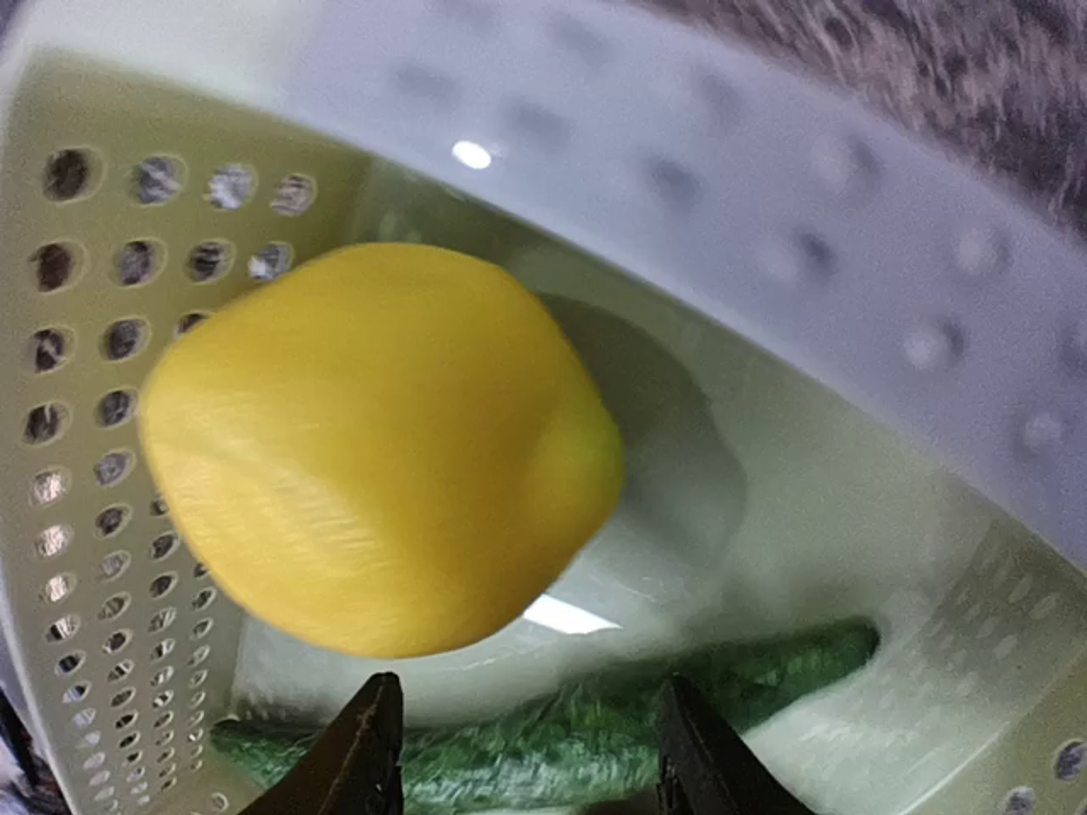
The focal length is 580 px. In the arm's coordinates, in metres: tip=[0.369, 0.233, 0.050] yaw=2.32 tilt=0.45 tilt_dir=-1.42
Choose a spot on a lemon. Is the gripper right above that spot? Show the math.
Lemon: pixel (382, 445)
Spot straight below the gripper: (583, 619)
Offset right in the image ≈ -0.008 m
Offset up in the image ≈ 0.053 m
Image right, in the arm's axes = (cos(yaw), sin(yaw)) = (cos(2.32), sin(2.32)) = (-0.681, 0.732)
Image up, in the arm's axes = (-sin(yaw), cos(yaw)) = (-0.732, -0.681)
Move = offset right × image right + offset up × image up = -0.008 × (-0.681, 0.732) + 0.053 × (-0.732, -0.681) = (-0.033, -0.042) m
Goal = tip + move = (0.369, 0.233) + (-0.033, -0.042) = (0.336, 0.191) m
Length of the move = √((-0.033)² + (-0.042)²) = 0.053 m
Lined up (within 0.02 m)? 0.053 ≥ 0.02, so no
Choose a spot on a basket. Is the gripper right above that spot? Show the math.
Basket: pixel (833, 326)
Spot straight below the gripper: (583, 619)
Offset right in the image ≈ 0.045 m
Offset up in the image ≈ 0.065 m
Image right, in the arm's axes = (cos(yaw), sin(yaw)) = (cos(2.32), sin(2.32)) = (-0.681, 0.732)
Image up, in the arm's axes = (-sin(yaw), cos(yaw)) = (-0.732, -0.681)
Move = offset right × image right + offset up × image up = 0.045 × (-0.681, 0.732) + 0.065 × (-0.732, -0.681) = (-0.078, -0.011) m
Goal = tip + move = (0.369, 0.233) + (-0.078, -0.011) = (0.291, 0.222) m
Length of the move = √((-0.078)² + (-0.011)²) = 0.079 m
Lined up (within 0.02 m)? 0.079 ≥ 0.02, so no
